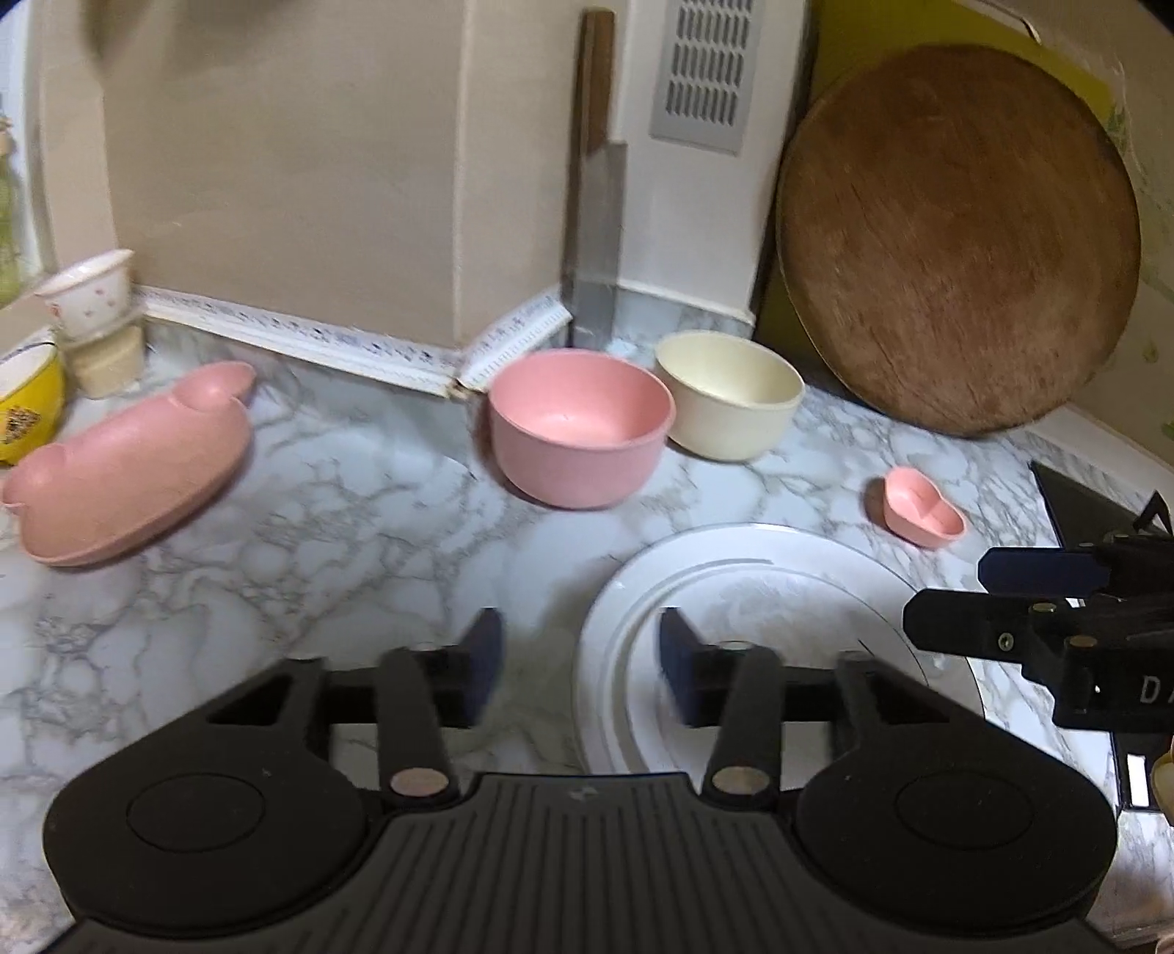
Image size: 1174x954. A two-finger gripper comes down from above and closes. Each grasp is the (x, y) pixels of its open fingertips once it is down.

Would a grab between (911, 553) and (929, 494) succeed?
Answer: Yes

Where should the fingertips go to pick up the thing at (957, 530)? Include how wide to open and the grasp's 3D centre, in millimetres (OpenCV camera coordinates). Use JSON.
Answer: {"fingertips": [[870, 487], [963, 550]], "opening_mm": 90, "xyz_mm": [250, 22, 354]}

